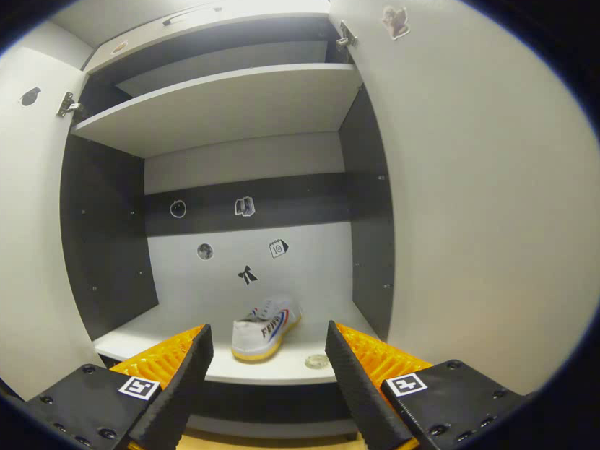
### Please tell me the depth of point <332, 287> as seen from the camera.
19.5 inches.

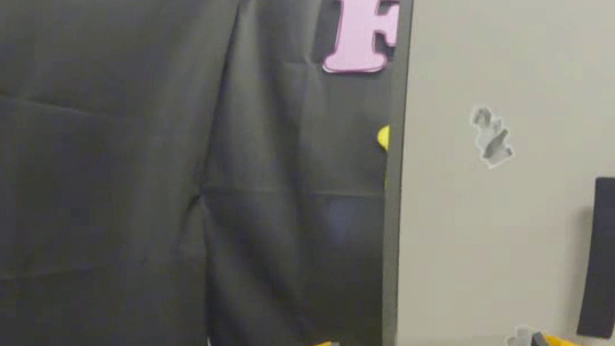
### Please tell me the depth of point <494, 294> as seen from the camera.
13.6 inches.

